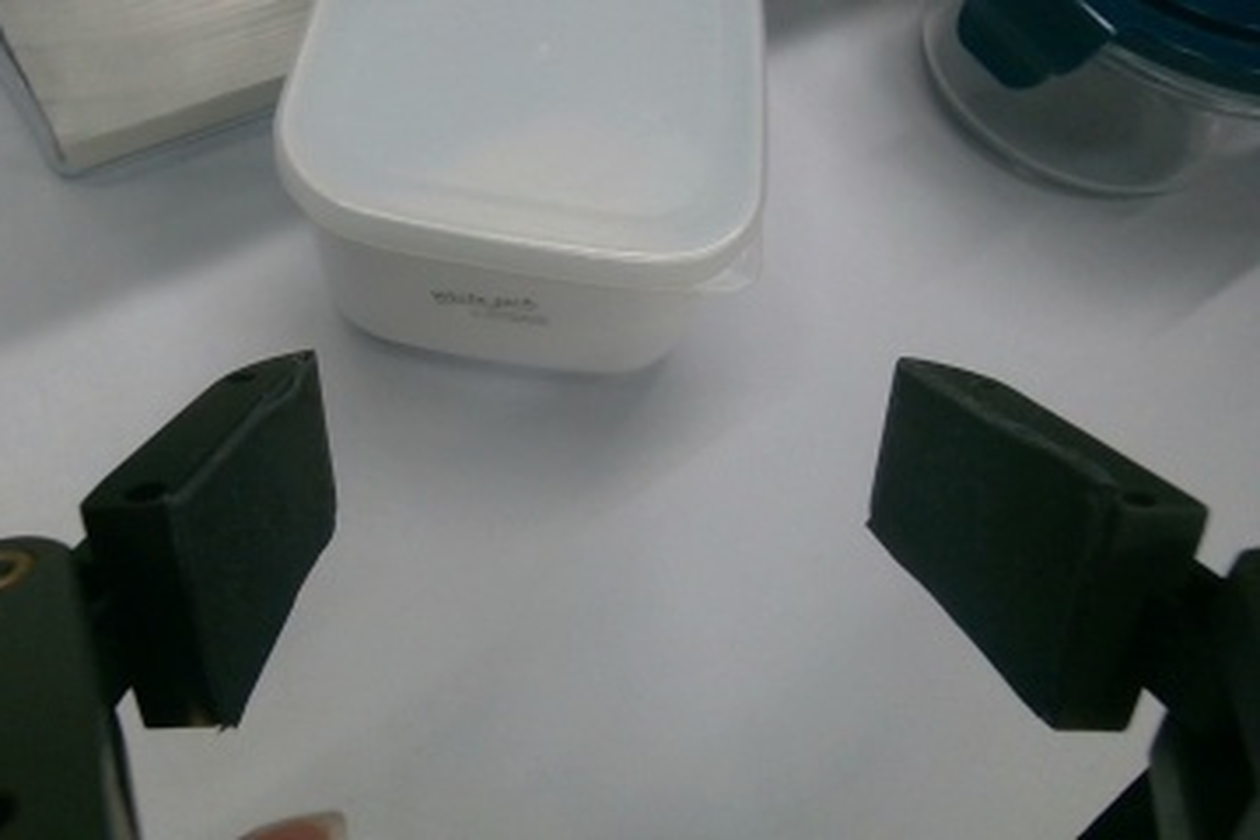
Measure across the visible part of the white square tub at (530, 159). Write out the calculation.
Actual size: about 10.7 cm
Opposite edges: (285, 187), (764, 187)
Size in the image = 764 - 285 = 479 px
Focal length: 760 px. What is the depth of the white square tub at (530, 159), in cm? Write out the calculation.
Depth = focal length * actual size / size in the image = 760 * 10.7 / 479 = 17.0 cm
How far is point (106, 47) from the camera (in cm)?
23.2
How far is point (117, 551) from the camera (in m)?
0.07
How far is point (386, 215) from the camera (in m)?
0.16
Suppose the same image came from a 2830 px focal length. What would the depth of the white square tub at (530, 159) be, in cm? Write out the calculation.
Depth = focal length * actual size / size in the image = 2830 * 10.7 / 479 = 63.2 cm
